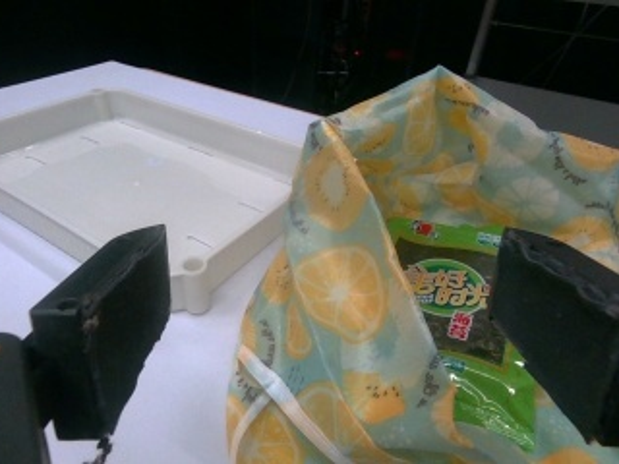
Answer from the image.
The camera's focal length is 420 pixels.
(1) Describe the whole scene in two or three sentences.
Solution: Two black gripper fingers reach in from the left and right over a white table. On the right, a green snack packet sits in an open fabric bag printed with yellow-orange citrus and other fruit on pale green. A shallow off-white plastic tray is on the left, and the background is dark.
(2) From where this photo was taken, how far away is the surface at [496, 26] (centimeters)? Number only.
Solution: 165.7
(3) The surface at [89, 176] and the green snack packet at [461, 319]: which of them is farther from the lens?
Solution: surface at [89, 176]
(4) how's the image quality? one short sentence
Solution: It's a bit soft and grainy, with a very dark background.
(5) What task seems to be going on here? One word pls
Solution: Packing
